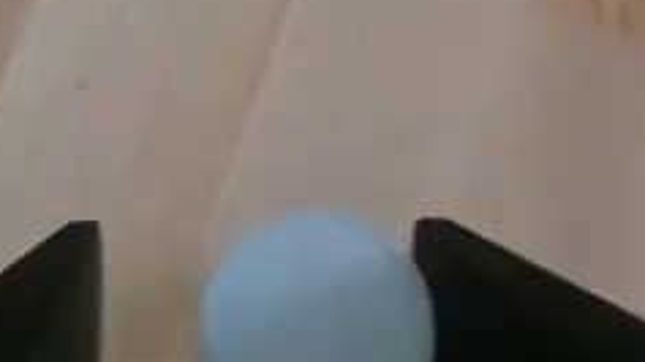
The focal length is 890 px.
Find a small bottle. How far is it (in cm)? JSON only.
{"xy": [319, 325], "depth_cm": 9.4}
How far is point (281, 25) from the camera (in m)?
0.171
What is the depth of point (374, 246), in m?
0.098
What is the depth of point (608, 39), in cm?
17.2
